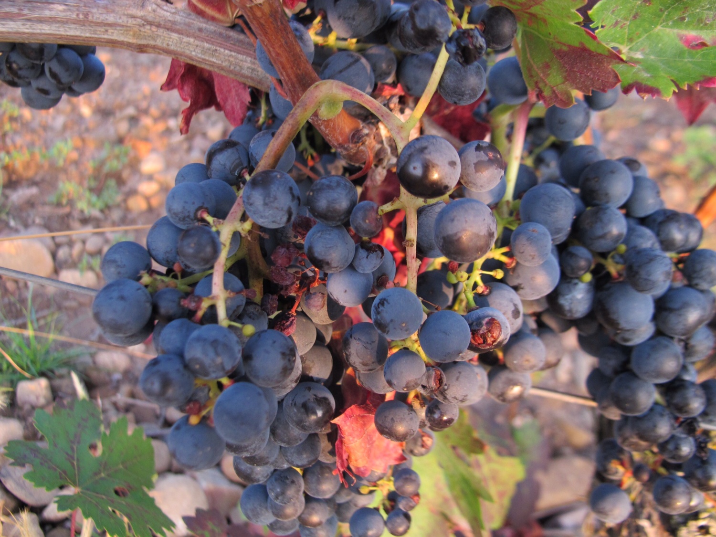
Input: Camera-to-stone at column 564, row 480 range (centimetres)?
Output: 29.4cm.
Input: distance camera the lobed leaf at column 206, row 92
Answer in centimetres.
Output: 19.5cm.
